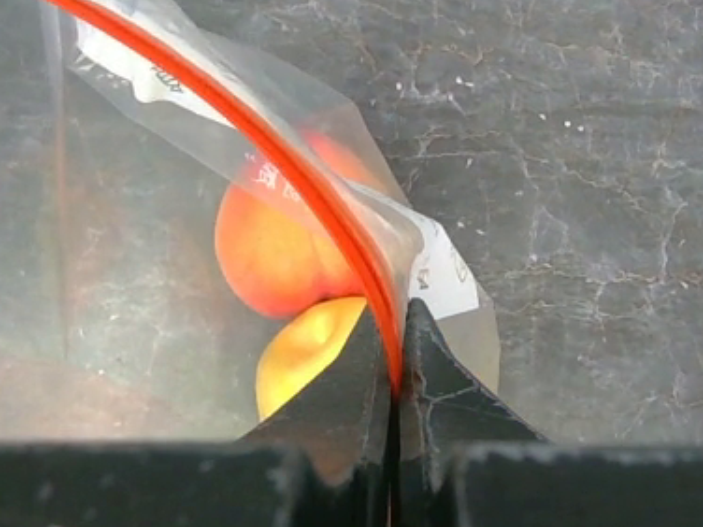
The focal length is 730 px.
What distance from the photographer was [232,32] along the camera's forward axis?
0.38 m

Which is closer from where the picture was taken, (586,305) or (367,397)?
(367,397)

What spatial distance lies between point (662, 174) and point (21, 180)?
1.070 ft

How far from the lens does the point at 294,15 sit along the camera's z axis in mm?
375

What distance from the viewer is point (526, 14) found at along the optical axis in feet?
1.23

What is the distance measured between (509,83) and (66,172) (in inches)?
9.03

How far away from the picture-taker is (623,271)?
365 mm

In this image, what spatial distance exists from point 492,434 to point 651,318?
31.4 centimetres

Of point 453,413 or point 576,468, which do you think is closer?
point 576,468

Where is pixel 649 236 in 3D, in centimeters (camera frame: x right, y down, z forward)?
(15.4, -1.4, 36.6)

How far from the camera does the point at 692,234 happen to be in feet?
1.20

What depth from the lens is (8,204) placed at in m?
0.37

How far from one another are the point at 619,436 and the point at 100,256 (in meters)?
0.27

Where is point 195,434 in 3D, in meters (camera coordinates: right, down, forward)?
(-0.075, 0.082, 0.364)

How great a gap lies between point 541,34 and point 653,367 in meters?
0.18

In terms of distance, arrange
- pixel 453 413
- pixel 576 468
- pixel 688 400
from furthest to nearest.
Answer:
pixel 688 400 → pixel 453 413 → pixel 576 468

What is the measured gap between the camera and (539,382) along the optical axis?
0.36m

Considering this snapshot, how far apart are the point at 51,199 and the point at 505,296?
23.2 cm

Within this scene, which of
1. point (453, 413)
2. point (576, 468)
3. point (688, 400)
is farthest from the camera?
point (688, 400)

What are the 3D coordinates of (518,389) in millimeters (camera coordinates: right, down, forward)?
(84, 63, 363)

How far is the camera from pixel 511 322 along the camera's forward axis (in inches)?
14.36

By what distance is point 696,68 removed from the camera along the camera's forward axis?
37.0 centimetres
